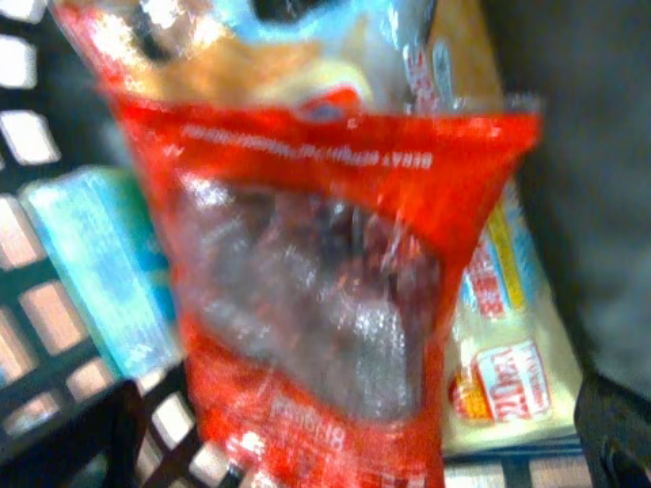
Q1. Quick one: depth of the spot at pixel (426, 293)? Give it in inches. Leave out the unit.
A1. 4.1

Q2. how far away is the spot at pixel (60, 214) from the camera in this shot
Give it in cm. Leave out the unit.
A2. 15.4

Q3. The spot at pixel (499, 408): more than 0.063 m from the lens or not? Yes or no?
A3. Yes

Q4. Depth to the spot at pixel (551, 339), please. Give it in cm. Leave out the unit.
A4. 14.1

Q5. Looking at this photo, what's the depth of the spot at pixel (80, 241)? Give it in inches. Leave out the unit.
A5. 6.1

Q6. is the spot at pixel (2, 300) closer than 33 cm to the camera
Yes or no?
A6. Yes

